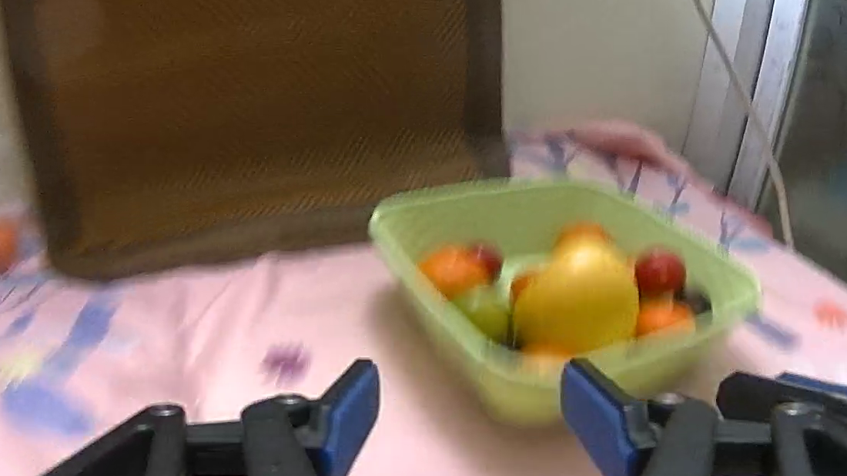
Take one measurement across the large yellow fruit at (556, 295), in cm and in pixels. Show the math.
True size ≈ 5.9 cm
Endpoints: (512, 302), (636, 284)
Size in pixels = √((636 − 512)² + (302 − 284)²) = 125 px
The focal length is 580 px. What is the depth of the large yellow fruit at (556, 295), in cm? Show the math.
Distance from the camera = focal length × true size / size in pixels = 580 × 5.9 / 125 = 27.4 cm
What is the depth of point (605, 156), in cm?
56.0
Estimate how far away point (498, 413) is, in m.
0.248
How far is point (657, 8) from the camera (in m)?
0.544
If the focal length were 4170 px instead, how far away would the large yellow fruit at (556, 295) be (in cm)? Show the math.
Distance from the camera = focal length × true size / size in pixels = 4170 × 5.9 / 125 = 196.8 cm
